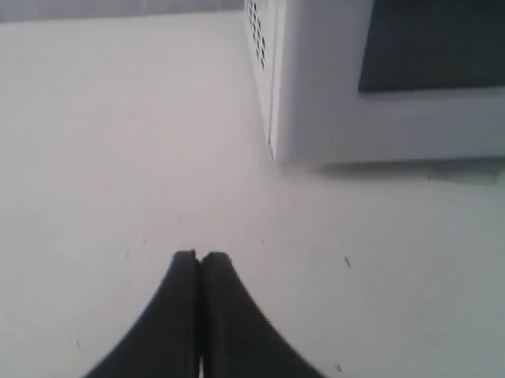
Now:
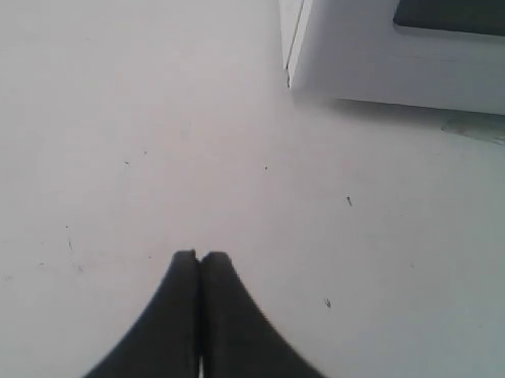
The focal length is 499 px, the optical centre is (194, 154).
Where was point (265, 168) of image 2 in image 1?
[261, 241]
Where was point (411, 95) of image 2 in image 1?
[389, 152]
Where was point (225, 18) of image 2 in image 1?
[208, 102]
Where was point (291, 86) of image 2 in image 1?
[275, 159]
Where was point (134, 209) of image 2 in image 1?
[138, 300]
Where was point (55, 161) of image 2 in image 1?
[59, 262]
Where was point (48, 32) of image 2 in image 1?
[44, 138]
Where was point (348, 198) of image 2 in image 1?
[345, 260]
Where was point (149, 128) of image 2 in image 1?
[146, 217]
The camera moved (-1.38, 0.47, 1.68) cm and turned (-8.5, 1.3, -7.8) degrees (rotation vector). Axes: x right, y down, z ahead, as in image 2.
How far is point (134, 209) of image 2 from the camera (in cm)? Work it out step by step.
Same point in image 1: (138, 300)
Lens distortion: small
Corrected for the turn = (138, 300) rotated by (8.5, -1.3, 7.8) degrees = (115, 214)
Parallax in x = 115 - 134 = -19 px
Pixels from centre = 115 - 194 = -79 px
Depth = (focal length × move right - pixels from centre × move ahead) / parallax = (499 × (-1.38) - (-79) × 1.68) / (-19) = (-688.62 - (-132.72)) / (-19) = -555.9 / (-19) = 29.3 cm
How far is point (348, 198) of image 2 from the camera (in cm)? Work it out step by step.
Same point in image 1: (345, 260)
Lens distortion: small
Corrected for the turn = (345, 260) rotated by (8.5, -1.3, 7.8) degrees = (319, 202)
Parallax in x = 319 - 348 = -29 px
Pixels from centre = 319 - 194 = 125 px
Depth = (focal length × move right - pixels from centre × move ahead) / parallax = (499 × (-1.38) - 125 × 1.68) / (-29) = (-688.62 - 210) / (-29) = -898.62 / (-29) = 31.0 cm
